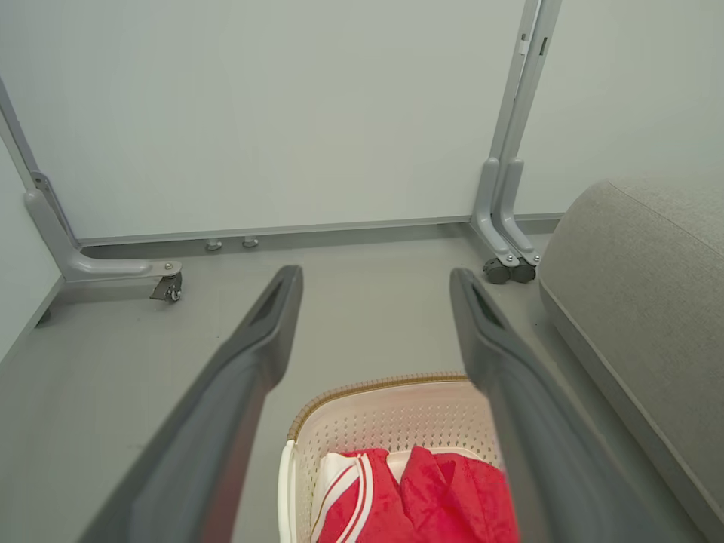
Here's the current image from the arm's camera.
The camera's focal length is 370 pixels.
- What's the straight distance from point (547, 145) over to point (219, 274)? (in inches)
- Around 33.2 inches.
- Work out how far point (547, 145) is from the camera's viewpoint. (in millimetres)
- Around 878 millimetres.
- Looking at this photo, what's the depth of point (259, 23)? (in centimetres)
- Around 61.9 centimetres.
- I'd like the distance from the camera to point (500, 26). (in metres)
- Around 0.701 metres.
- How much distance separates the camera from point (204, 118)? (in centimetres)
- Around 69.3 centimetres.
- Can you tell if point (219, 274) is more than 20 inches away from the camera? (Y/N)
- Y.
